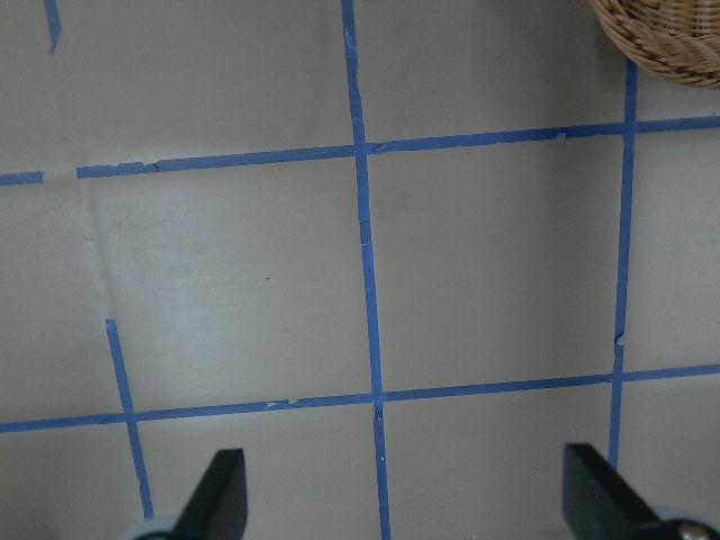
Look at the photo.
- am i right that pixel column 669, row 466 is further from camera than pixel column 199, row 59
- Yes
- am i right that pixel column 244, row 104 is further from camera than pixel column 55, row 466
- No
- camera to pixel column 304, row 403 distance pls
Report lengths in centimeters. Reply in plain English.
- The camera sees pixel column 304, row 403 at a depth of 51.6 centimetres.
- How far does pixel column 208, row 315 lie from the point of view of this shot in centimeters? Reply in plain English.
- The scene depth at pixel column 208, row 315 is 49.2 centimetres.
- Estimate the camera's range to pixel column 165, row 199. Report lengths in centimeters. Reply in plain English.
- The distance between the lens and pixel column 165, row 199 is 46.5 centimetres.
